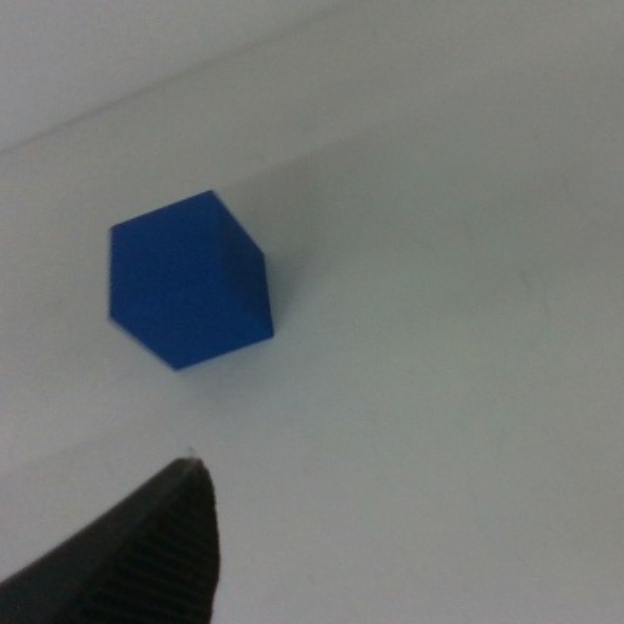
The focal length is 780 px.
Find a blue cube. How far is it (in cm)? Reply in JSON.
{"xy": [189, 279], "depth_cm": 32.9}
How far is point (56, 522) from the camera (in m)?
0.35
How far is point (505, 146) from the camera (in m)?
0.39
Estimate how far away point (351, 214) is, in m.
0.39
